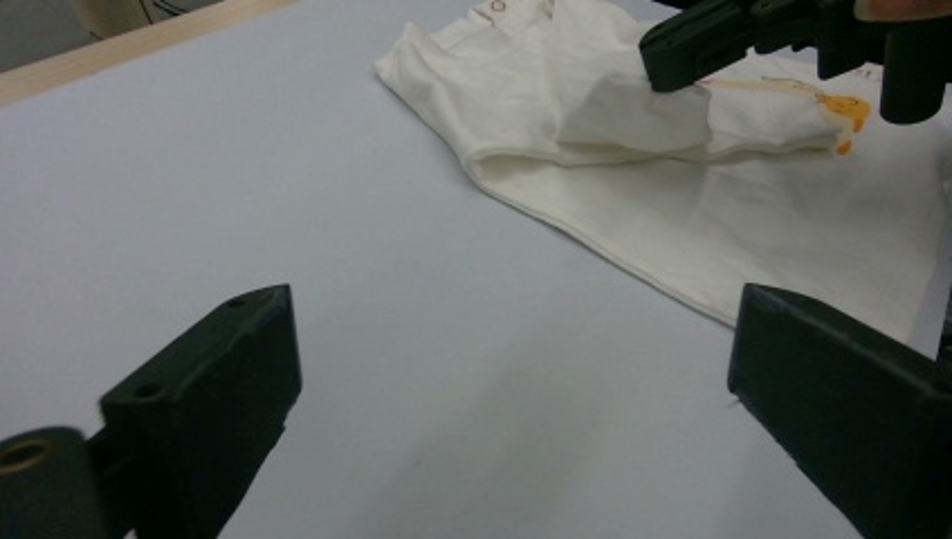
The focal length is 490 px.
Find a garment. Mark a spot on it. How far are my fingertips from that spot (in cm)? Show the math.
Where the fingertips would meet: at (519, 298), depth ≈ 11.2 cm
Garment: at (733, 183), depth ≈ 27.8 cm
Forward = object depth - fingertip depth = 27.8 - 11.2 = 16.6 cm
Right of the fingertips ≈ 13.8 cm
Down from the fingertips ≈ -5.6 cm
Total distance = √(forward² + right² + down²) = √(16.6² + 13.8² + (-5.6)²) = 22.3 cm
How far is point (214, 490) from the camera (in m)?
0.07
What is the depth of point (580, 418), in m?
0.19
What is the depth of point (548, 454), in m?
0.18
